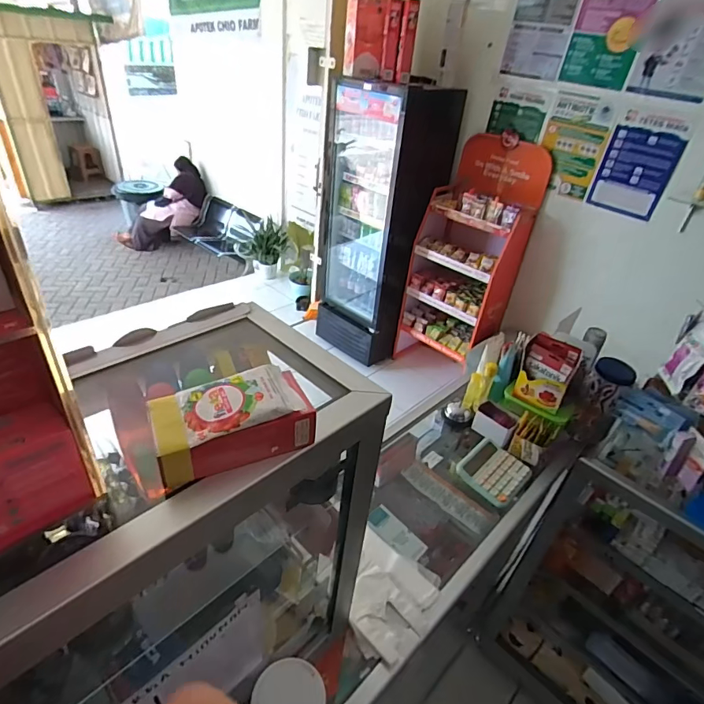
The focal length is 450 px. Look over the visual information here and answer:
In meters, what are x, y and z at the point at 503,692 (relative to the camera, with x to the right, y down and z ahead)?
(0.535, 1.203, 1.574)

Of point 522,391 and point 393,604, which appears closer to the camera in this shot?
point 393,604

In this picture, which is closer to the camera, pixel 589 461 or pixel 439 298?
pixel 589 461

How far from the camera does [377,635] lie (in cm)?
72.3

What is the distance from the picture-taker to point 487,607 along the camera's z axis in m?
1.597

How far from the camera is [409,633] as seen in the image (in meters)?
0.737

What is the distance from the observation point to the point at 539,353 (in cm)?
107.8

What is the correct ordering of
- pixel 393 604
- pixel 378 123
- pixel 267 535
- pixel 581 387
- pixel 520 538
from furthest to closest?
pixel 378 123 → pixel 520 538 → pixel 581 387 → pixel 393 604 → pixel 267 535

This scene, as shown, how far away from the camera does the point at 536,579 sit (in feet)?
4.876

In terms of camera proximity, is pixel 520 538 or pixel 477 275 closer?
pixel 520 538

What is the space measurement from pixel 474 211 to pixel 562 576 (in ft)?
6.307

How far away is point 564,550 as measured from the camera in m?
1.378

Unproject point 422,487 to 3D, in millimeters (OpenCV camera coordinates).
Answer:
(185, 355, 1172)

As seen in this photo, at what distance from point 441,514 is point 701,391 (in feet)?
2.045

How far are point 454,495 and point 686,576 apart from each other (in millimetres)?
611

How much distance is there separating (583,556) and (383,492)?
2.271ft

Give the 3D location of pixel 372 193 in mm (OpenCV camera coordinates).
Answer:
(124, -945, 2656)

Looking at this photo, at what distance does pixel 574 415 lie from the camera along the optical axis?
1.142 m

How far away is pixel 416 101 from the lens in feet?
8.101

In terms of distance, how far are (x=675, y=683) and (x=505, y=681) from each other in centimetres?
52.9

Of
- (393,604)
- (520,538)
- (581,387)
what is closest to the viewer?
(393,604)

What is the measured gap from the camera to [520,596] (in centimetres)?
153.0

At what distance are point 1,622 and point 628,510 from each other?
141.1 cm
